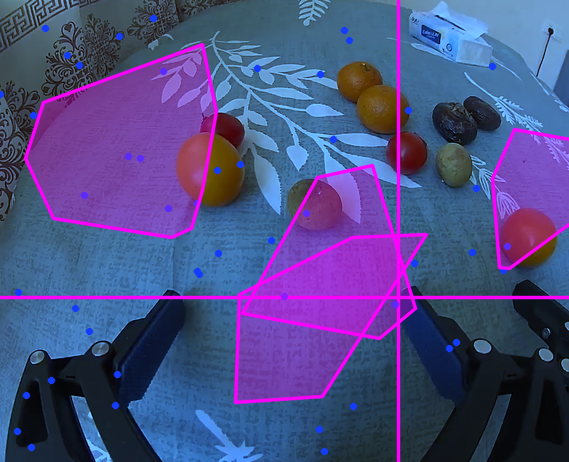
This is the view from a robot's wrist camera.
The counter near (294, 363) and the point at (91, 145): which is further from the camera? The point at (91, 145) is further.
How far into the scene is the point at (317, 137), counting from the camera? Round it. 17 cm, roughly.
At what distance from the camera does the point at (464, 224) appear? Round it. Roughly 13 cm from the viewpoint.
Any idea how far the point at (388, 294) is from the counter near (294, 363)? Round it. roughly 5 cm
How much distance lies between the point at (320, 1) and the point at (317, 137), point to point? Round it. ~43 cm
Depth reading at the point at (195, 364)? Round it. The camera is 10 cm from the point at (195, 364).
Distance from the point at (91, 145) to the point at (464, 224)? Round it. 28 cm
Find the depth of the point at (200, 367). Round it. The point at (200, 367) sits about 10 cm away.
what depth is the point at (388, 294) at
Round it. Looks like 11 cm.
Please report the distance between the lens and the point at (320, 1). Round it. 37 cm from the camera.
